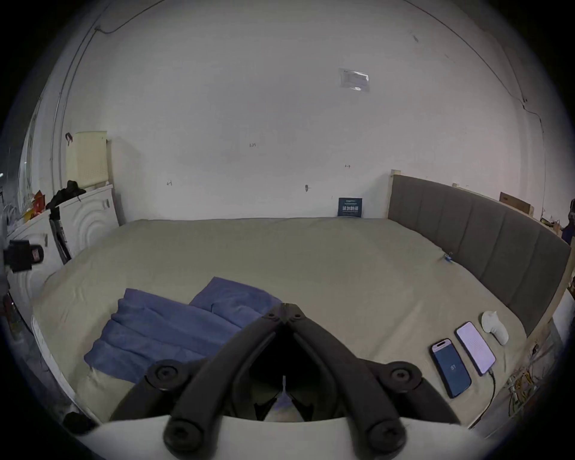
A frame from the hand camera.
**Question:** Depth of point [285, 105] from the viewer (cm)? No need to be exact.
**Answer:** 87 centimetres

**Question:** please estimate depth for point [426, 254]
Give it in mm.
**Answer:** 532 millimetres

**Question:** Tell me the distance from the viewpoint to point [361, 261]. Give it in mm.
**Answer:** 564 millimetres

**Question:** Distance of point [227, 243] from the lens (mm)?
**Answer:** 716 millimetres

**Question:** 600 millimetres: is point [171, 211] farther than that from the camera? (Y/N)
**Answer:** Y

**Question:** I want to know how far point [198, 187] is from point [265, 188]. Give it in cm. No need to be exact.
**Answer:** 46 centimetres

